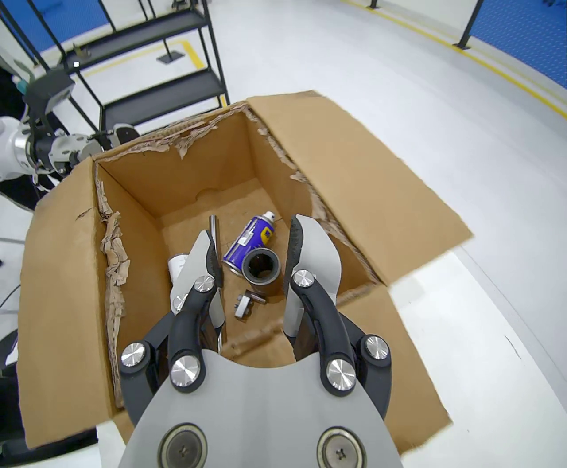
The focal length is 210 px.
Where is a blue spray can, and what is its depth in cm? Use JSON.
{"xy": [251, 237], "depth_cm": 33.1}
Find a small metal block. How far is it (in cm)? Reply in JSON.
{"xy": [244, 305], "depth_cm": 30.2}
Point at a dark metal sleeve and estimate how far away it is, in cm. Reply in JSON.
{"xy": [263, 267], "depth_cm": 30.8}
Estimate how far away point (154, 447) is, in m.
0.044
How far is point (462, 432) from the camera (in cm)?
22.2
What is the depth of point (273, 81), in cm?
182.9
